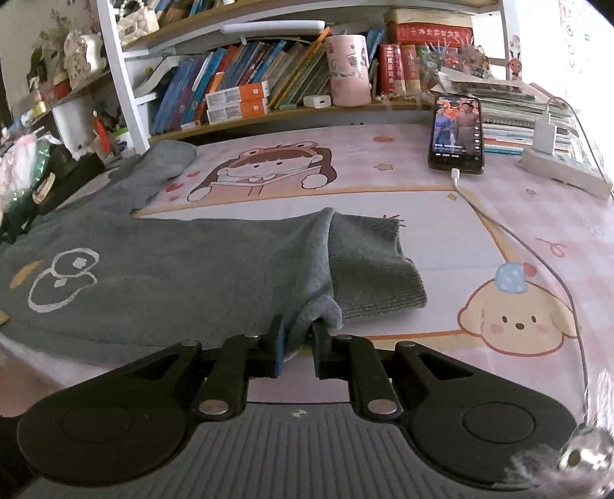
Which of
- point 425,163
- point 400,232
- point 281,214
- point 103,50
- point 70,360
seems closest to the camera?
point 70,360

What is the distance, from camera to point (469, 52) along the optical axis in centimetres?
44.3

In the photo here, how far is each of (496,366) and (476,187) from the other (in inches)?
9.27

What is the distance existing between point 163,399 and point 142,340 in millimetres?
133

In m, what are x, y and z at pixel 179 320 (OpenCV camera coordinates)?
(-0.077, 0.043, 0.175)

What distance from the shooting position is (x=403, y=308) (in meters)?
0.16

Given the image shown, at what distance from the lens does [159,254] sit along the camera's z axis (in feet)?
0.77

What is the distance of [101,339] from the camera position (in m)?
0.17

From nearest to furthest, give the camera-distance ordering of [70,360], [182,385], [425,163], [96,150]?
[182,385]
[70,360]
[425,163]
[96,150]

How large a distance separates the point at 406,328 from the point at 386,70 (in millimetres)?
619

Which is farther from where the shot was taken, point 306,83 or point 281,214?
point 306,83

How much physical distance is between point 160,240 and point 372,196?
8.73 inches

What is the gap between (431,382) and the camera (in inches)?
2.39

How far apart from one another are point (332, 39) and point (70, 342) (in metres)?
0.64

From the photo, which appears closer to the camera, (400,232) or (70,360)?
(70,360)

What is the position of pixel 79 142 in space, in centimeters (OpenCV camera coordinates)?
(-81.6, -42.4, 78.7)

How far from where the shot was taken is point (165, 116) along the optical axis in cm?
67.2

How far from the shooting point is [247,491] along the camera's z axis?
3.3 cm

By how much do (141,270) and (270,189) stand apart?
0.609ft

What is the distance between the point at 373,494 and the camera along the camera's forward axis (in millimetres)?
32

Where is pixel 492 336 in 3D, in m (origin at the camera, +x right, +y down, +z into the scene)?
(0.122, 0.050, 0.143)

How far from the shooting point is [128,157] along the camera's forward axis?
0.73 m

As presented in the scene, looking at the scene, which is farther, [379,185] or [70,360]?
[379,185]
